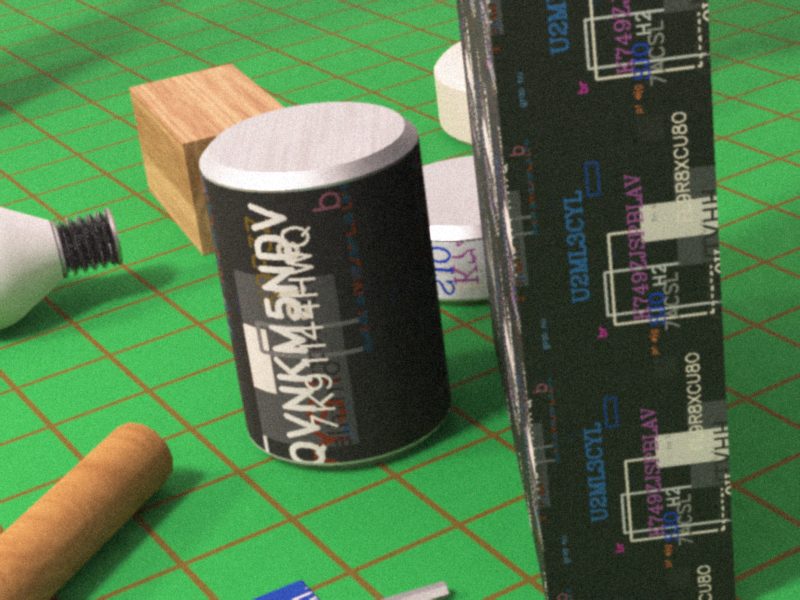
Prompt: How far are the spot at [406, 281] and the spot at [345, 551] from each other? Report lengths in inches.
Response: 3.6

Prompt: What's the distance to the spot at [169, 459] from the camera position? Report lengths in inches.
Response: 23.2

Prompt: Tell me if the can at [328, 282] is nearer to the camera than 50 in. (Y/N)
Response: Y

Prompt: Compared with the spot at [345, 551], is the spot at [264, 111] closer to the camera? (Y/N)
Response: N

